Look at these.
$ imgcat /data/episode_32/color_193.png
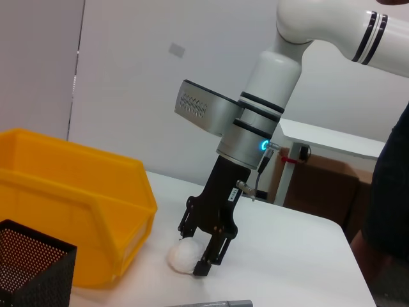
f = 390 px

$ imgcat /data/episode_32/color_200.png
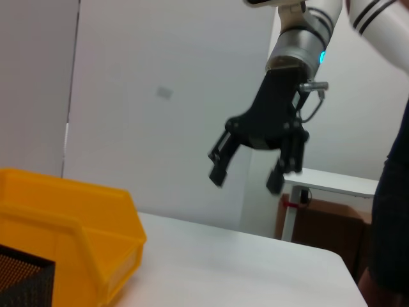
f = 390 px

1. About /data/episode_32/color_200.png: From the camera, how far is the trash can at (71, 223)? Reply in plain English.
I'd say 39.1 centimetres.
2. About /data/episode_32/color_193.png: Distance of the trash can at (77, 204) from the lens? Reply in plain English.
It's about 39.5 centimetres away.
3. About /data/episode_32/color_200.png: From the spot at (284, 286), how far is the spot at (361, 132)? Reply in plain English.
~216.8 centimetres
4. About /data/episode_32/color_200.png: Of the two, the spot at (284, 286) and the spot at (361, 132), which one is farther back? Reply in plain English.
The spot at (361, 132) is deeper.
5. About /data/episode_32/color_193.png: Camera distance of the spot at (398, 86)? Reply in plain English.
Roughly 247.5 centimetres from the viewpoint.
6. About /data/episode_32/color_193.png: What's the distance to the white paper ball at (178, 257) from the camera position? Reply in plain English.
Close to 50.0 centimetres.
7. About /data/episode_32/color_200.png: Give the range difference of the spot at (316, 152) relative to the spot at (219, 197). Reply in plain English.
The spot at (316, 152) is 171.5 centimetres farther back.
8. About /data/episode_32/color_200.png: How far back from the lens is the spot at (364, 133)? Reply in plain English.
Roughly 253.3 centimetres from the viewpoint.
